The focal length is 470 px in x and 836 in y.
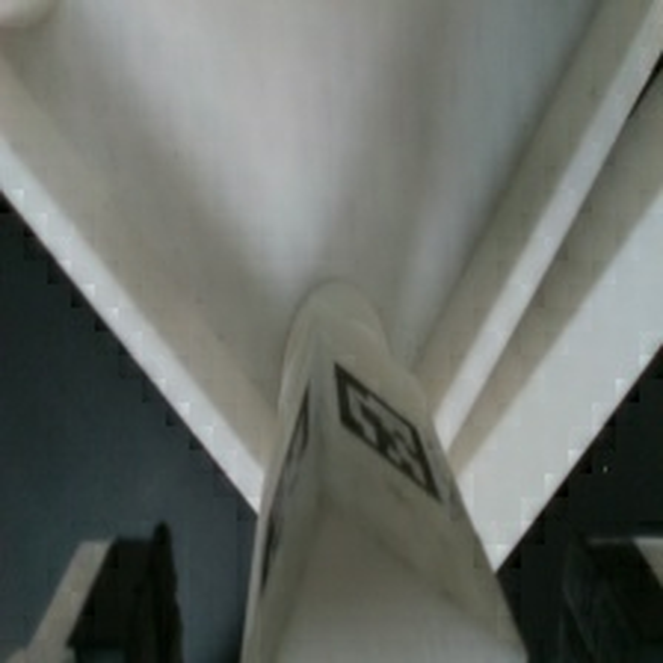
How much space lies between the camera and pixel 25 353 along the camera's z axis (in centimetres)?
14.6

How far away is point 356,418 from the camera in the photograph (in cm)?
8.4

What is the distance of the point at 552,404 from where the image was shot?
0.129 m

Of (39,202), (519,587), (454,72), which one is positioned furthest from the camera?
(519,587)

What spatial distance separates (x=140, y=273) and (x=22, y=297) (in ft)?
0.141

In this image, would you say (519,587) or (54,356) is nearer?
(54,356)

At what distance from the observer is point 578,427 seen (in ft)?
0.427

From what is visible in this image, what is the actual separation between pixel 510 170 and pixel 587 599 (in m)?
0.088

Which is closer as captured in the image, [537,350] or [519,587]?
[537,350]

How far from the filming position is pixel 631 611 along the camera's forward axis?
6.9cm

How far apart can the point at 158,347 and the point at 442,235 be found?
3.38 inches

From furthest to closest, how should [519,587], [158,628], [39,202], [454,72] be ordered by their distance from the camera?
[519,587] → [454,72] → [39,202] → [158,628]

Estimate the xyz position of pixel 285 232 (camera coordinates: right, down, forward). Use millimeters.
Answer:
(-16, -16, 144)

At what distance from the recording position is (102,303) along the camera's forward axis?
0.391 feet

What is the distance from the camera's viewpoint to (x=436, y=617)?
61mm

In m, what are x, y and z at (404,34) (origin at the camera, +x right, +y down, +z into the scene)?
(0.020, -0.049, 0.138)

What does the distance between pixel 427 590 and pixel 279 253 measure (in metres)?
0.095

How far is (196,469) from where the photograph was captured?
15.6 cm

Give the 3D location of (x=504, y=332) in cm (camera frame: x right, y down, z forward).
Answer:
(4.6, 0.1, 12.9)

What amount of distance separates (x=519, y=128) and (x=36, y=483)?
166mm

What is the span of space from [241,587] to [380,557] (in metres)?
0.116

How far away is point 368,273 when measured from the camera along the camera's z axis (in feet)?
0.485

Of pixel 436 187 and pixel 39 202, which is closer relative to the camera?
pixel 39 202
